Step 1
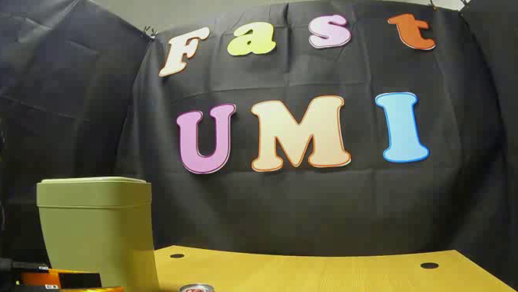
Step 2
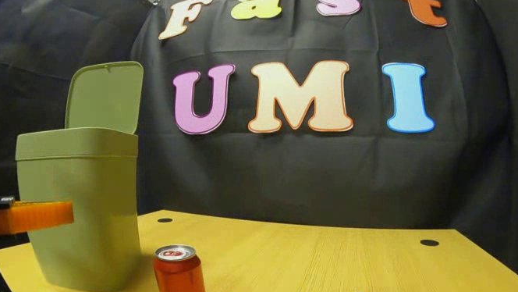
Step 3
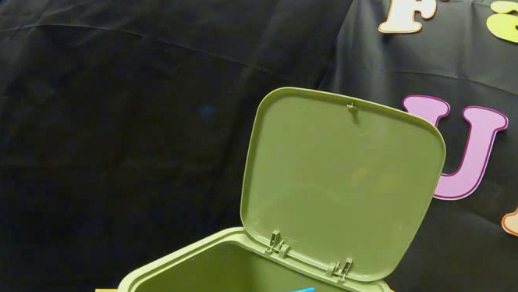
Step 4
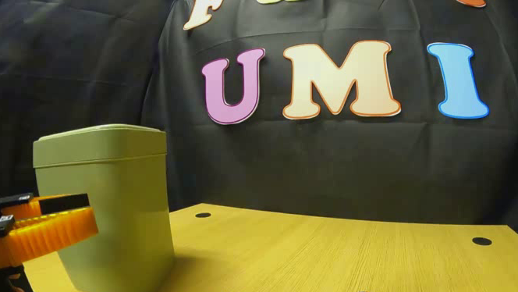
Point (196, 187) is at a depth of 41 inches.
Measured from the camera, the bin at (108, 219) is 11 inches away.
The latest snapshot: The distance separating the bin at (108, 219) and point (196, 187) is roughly 30 inches.
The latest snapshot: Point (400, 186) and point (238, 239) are 19 inches apart.
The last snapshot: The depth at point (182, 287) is 13 inches.
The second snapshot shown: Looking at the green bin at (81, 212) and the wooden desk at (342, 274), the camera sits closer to the green bin.
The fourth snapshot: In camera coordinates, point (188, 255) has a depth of 18 inches.
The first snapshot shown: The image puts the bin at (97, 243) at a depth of 12 inches.
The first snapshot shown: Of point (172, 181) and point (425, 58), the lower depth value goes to point (425, 58).
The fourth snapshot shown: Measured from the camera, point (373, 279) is 12 inches away.
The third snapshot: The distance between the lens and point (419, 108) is 26 inches.
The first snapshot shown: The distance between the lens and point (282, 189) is 34 inches.
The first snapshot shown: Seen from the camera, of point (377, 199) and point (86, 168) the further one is point (86, 168).
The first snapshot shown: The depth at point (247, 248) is 34 inches.
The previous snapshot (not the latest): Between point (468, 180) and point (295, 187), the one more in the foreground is point (295, 187).
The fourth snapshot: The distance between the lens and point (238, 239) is 22 inches.
